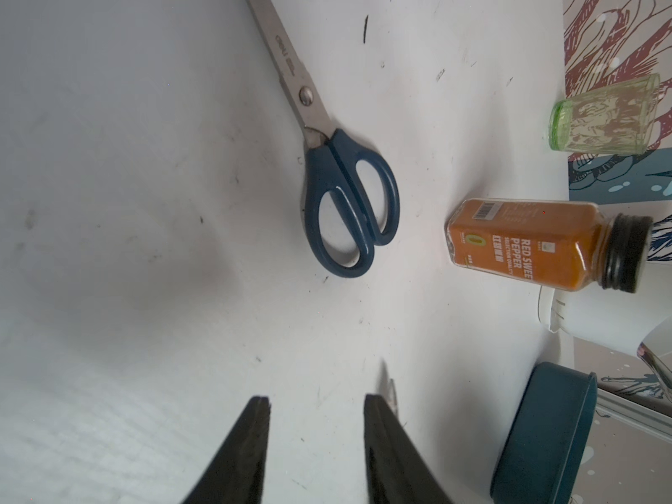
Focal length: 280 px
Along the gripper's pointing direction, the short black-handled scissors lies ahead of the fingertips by 8.4 cm.
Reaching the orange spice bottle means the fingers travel 14.4 cm to the right, 1.1 cm up and 9.2 cm forward.
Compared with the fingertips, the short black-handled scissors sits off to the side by 0.9 cm to the right.
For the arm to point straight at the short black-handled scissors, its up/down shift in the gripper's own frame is 6.3 cm up.
